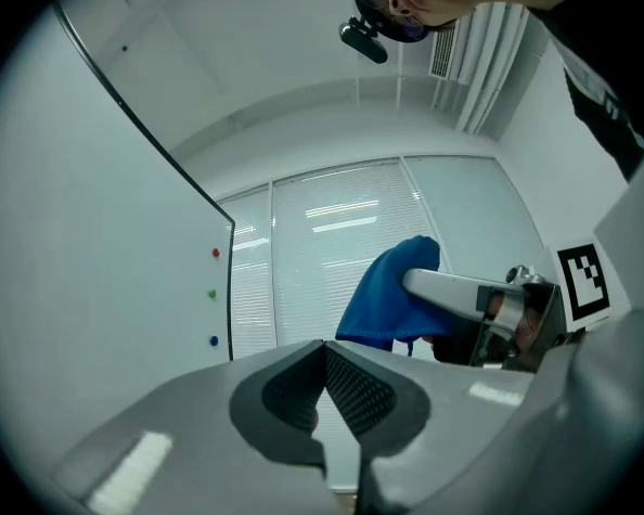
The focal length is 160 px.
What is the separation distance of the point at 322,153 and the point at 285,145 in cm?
36.7

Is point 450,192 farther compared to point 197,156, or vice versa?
point 197,156

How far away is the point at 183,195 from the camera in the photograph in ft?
1.107

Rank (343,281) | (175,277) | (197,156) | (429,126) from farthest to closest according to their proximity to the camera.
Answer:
1. (197,156)
2. (429,126)
3. (343,281)
4. (175,277)

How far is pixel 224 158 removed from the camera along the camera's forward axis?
4.441 feet

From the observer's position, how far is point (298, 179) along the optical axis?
1.133 m

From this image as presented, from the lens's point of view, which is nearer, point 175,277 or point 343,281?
point 175,277

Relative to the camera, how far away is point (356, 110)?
1.277 m

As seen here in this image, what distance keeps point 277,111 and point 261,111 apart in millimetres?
155

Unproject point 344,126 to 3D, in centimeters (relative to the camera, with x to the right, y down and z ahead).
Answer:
(19.9, -118.0, 122.9)

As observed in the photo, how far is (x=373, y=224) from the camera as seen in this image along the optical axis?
0.963m

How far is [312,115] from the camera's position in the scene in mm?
1323

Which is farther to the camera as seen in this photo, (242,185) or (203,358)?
(242,185)

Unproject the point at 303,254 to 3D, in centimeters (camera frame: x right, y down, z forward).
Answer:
(-11.5, -2.0, 98.2)

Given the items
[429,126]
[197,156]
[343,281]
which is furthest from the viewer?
[197,156]

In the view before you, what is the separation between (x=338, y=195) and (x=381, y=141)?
2.163 feet

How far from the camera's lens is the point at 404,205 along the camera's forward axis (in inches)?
38.01

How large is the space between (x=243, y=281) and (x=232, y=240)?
0.521 meters

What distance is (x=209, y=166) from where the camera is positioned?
4.503ft

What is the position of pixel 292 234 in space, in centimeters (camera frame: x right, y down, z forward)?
(-19.0, -14.6, 102.7)

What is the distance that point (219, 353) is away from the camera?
1.264 ft

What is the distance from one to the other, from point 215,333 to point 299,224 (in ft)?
2.584

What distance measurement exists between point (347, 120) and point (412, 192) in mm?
946
